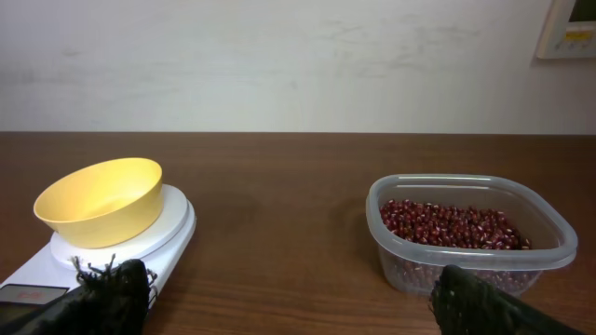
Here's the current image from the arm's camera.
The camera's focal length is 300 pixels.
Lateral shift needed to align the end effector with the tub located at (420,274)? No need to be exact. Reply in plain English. That's 10 cm to the right.
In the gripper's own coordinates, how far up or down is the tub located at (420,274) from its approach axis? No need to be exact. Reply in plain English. It's 12 cm down in the gripper's frame.
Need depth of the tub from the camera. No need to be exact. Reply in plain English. 25 cm, roughly.
